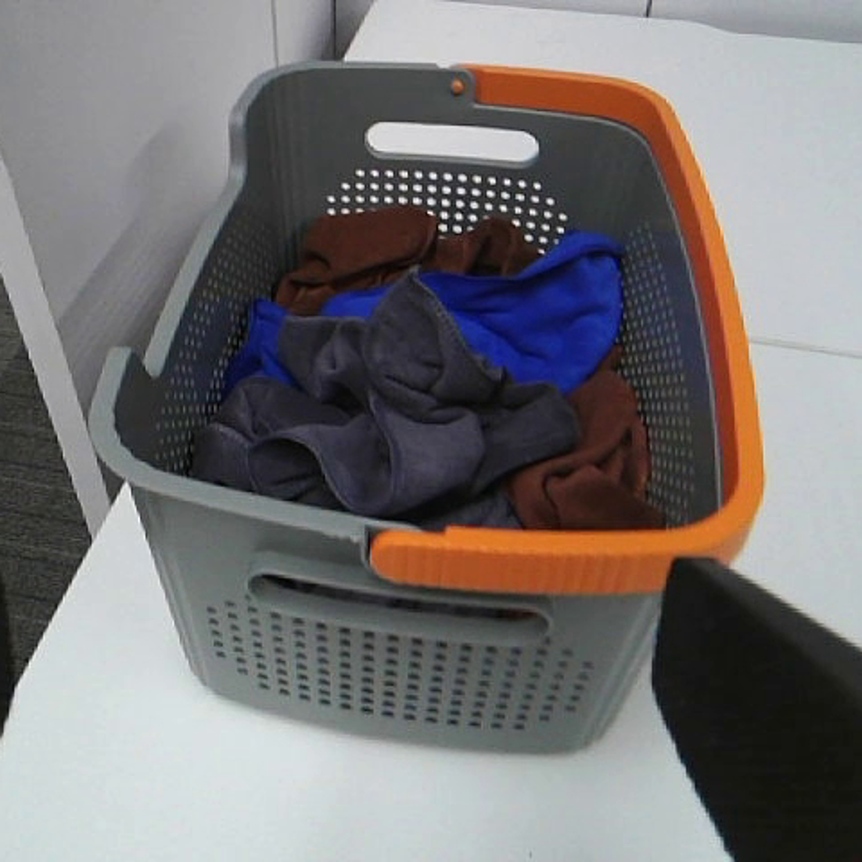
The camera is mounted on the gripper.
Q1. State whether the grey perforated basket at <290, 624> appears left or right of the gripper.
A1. Left.

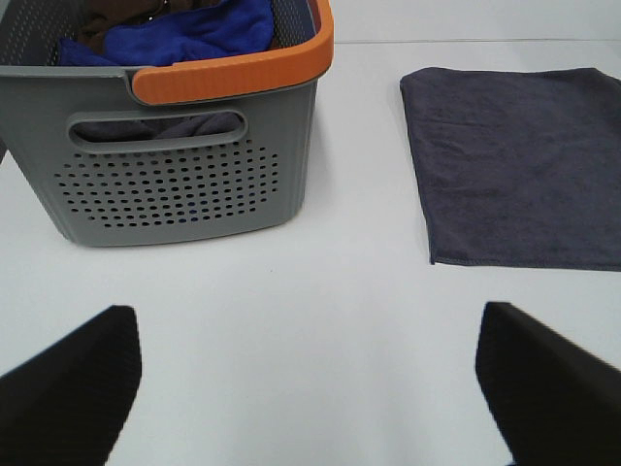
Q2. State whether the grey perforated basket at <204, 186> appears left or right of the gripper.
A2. Left.

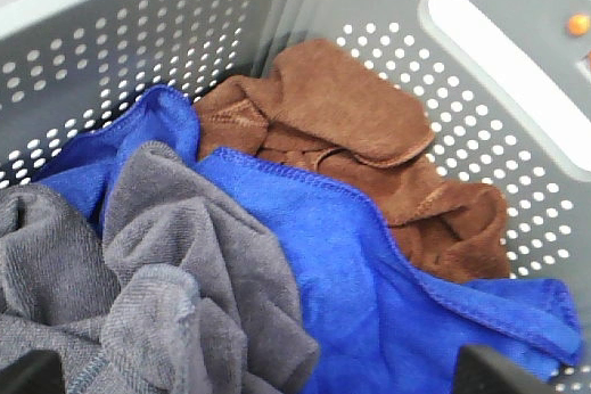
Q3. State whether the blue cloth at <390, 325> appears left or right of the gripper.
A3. Right.

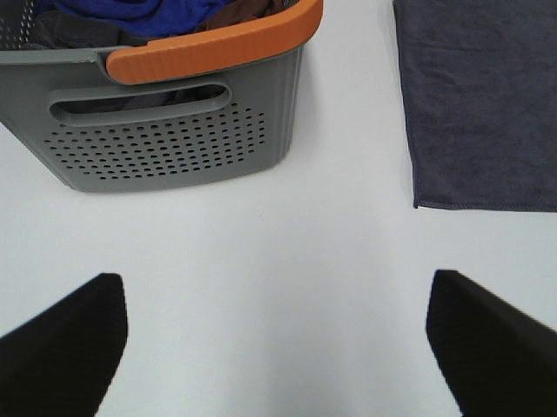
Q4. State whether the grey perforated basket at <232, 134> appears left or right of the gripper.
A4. Left.

